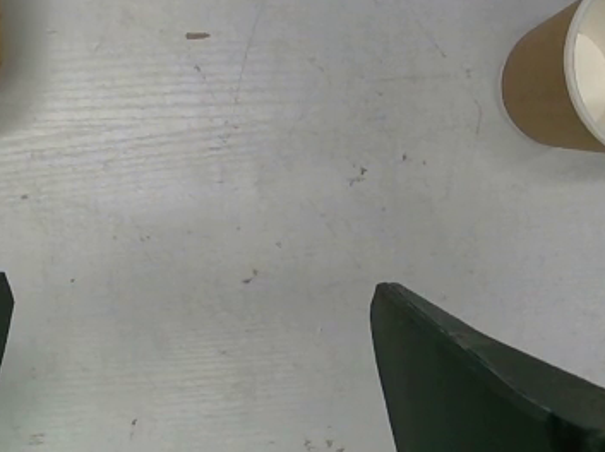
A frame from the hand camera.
> Which way does the small brown kraft-paper cup seen at (x=540, y=107) travel if it's shoved outward, away from the photo's middle, right or left?
Right.
> With the camera held level facing south, which way from centre lies the small brown kraft-paper cup seen at (x=540, y=107), east or west?
West.
